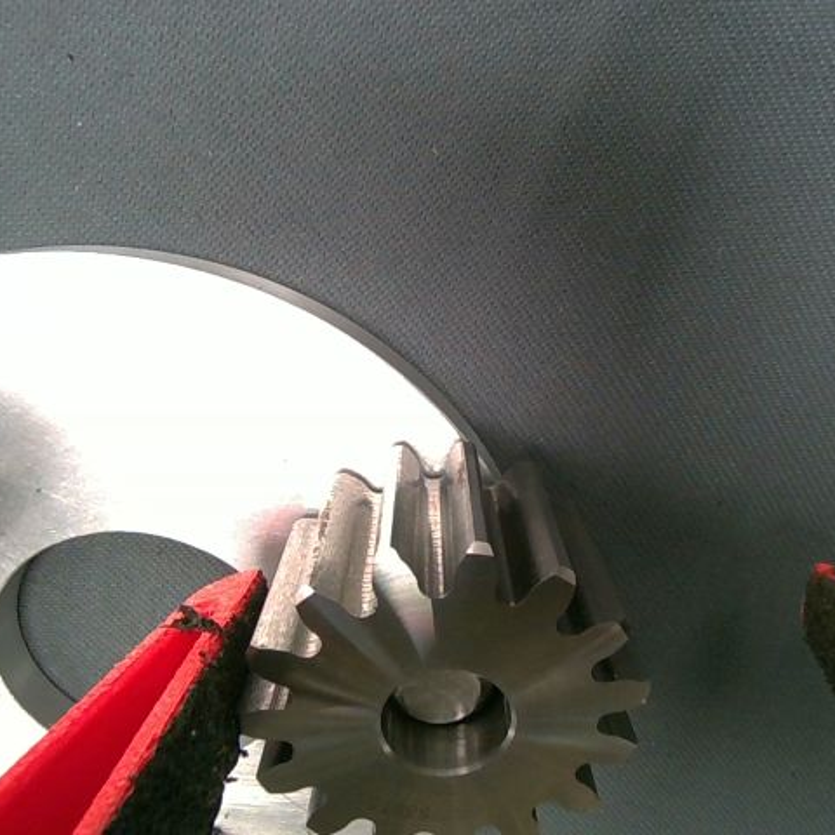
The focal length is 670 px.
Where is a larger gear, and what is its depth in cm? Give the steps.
Location: (425, 691)
Endpoints: (254, 639), (625, 639)
Size in the image = 625 - 254 = 371 px
Actual size ≈ 4.3 cm
Depth = focal length × actual size / size in the image = 670 × 4.3 / 371 = 7.8 cm
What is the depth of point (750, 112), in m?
0.095
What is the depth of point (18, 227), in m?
0.091
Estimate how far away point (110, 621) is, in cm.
11.5
